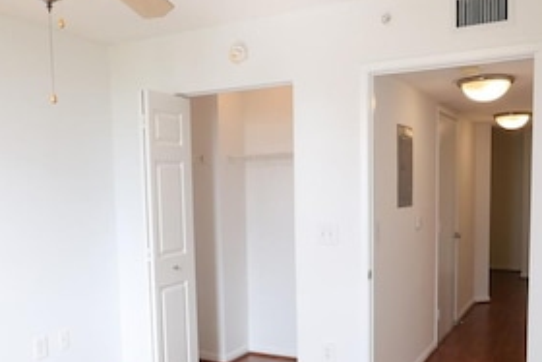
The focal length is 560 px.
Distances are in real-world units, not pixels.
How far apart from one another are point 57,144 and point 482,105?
377cm

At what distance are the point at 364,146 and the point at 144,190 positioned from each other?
137 cm

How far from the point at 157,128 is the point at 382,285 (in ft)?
5.57

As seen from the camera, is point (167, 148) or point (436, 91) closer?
point (167, 148)

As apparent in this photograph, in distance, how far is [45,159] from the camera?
3.52 meters

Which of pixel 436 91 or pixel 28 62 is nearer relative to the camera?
pixel 28 62

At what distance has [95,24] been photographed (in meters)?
3.51

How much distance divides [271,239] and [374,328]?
159 cm

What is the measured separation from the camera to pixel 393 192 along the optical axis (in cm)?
363

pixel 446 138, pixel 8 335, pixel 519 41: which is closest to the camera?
pixel 519 41

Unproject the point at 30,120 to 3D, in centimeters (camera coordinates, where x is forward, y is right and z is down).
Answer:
(344, -145, -35)

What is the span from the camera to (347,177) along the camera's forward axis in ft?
10.4

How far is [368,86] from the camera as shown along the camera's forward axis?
10.1 ft

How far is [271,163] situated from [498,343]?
101 inches

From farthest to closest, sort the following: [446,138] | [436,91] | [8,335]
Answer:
[446,138] → [436,91] → [8,335]

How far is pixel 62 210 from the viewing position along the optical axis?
362 centimetres

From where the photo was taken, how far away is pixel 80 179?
3754mm

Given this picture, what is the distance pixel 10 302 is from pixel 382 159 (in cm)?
237

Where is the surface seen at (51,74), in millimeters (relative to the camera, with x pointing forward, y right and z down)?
(3592, -1367, -646)

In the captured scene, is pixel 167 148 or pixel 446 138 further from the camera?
pixel 446 138

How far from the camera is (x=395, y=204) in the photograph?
12.0 ft

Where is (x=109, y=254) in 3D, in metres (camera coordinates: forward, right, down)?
(3.95, -1.15, 0.53)

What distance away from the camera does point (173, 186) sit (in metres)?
3.68
